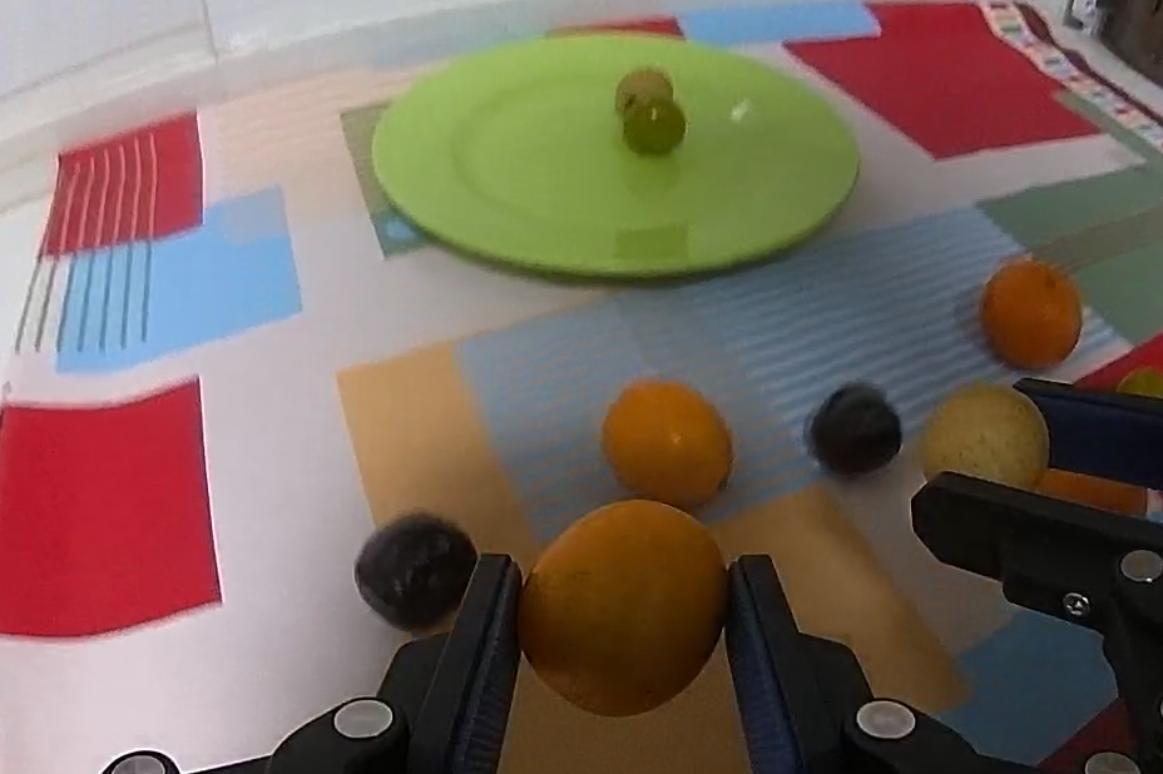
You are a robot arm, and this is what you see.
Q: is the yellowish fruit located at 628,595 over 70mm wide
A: No
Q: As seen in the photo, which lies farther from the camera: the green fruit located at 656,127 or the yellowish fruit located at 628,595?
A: The green fruit
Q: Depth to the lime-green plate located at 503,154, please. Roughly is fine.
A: ~344mm
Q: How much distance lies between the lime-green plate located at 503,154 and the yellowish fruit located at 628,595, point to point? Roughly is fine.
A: ~277mm
